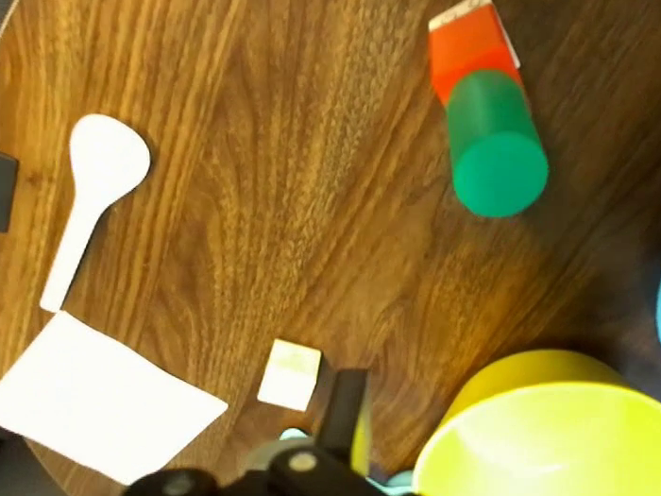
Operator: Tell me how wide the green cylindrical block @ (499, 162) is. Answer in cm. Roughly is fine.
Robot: approx. 3 cm
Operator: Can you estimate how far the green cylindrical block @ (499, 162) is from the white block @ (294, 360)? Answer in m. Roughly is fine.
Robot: approx. 0.26 m
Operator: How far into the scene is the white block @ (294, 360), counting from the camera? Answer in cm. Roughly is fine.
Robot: approx. 43 cm
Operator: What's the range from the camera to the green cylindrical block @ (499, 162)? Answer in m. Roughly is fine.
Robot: approx. 0.20 m
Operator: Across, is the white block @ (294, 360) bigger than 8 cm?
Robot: no
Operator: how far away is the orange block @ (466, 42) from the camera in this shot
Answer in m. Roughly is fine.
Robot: approx. 0.26 m
